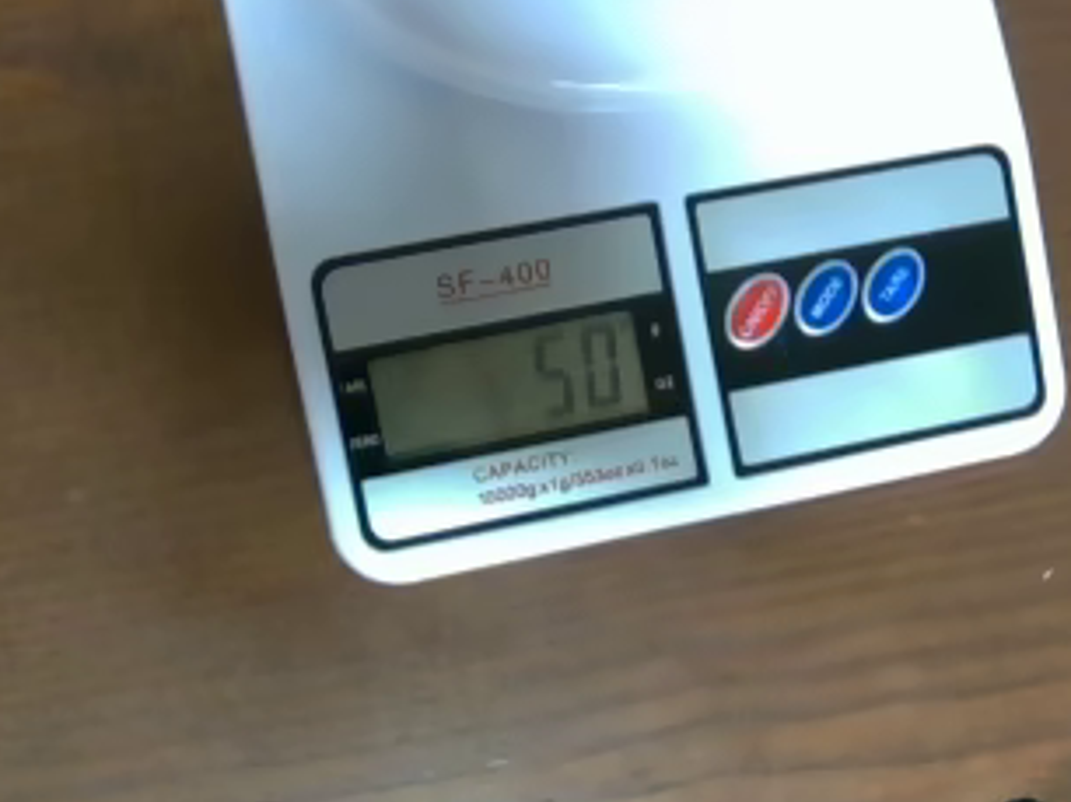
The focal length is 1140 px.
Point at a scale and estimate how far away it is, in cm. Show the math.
Pixel: (652, 183)
Opposite edges: (272, 231), (1014, 86)
Apparent span = √((1014 - 272)² + (231 - 86)²) = 756 px
Physical span ≈ 15.0 cm
Distance from the camera = focal length · physical span / apparent span = 1140 · 15.0 / 756 = 22.6 cm
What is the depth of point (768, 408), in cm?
22.3
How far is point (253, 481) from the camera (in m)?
0.227
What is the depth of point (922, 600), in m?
0.240
